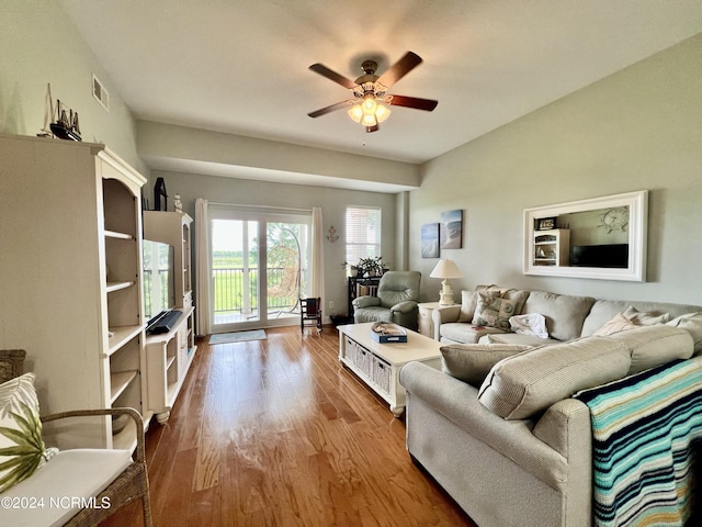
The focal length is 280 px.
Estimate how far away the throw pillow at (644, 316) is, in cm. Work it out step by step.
Opposite edges: (622, 313), (669, 320)
True size ≈ 35.7 cm
Size in the image = √((669 - 622)² + (320 - 313)²) = 48 px
Distance from the camera = focal length × true size / size in the image = 280 × 35.7 / 48 = 208.2 cm
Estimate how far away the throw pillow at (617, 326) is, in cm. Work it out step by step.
Opposite edges: (593, 334), (632, 320)
True size ≈ 31.1 cm
Size in the image = √((632 - 593)² + (334 - 320)²) = 41 px
Distance from the camera = focal length × true size / size in the image = 280 × 31.1 / 41 = 212.4 cm
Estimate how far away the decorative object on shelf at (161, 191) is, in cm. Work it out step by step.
Opposite edges: (160, 176), (160, 211)
True size ≈ 40.7 cm
Size in the image = 211 - 176 = 35 px
Distance from the camera = focal length × true size / size in the image = 280 × 40.7 / 35 = 325.6 cm
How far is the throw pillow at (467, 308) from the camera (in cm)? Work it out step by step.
Opposite edges: (469, 290), (467, 322)
True size ≈ 39.8 cm
Size in the image = √((469 - 467)² + (322 - 290)²) = 32 px
Distance from the camera = focal length × true size / size in the image = 280 × 39.8 / 32 = 348.2 cm
